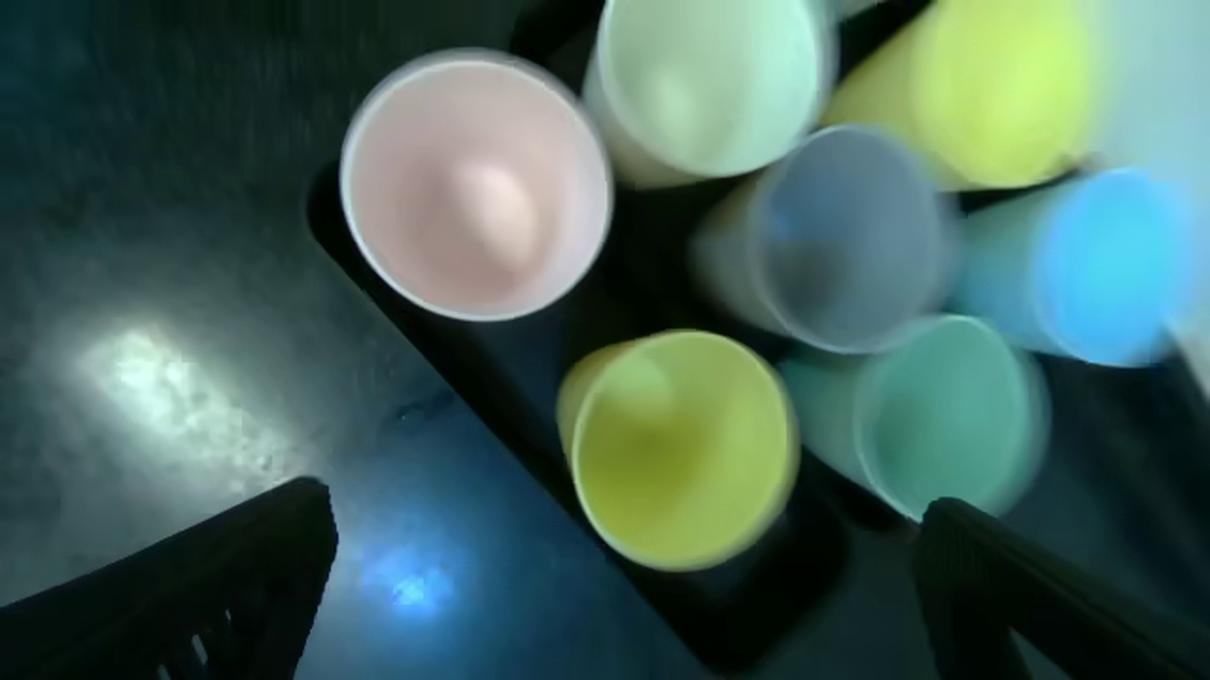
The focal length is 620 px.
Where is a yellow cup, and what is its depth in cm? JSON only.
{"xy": [677, 433], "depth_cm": 24.6}
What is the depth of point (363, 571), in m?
0.26
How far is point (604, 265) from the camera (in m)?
0.28
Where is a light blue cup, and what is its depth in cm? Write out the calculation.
Pixel: (1078, 265)
Opposite edges: (1062, 354), (1091, 177)
Size in pixels = √((1091 − 1062)² + (354 − 177)²) = 179 px
Real size ≈ 7.5 cm
Depth = focal length × real size ÷ size in pixels = 620 × 7.5 ÷ 179 = 26.0 cm
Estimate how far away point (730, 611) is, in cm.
29.5
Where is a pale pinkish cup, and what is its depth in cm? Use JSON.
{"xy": [477, 189], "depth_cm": 25.5}
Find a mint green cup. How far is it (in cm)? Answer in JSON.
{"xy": [927, 414], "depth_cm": 26.0}
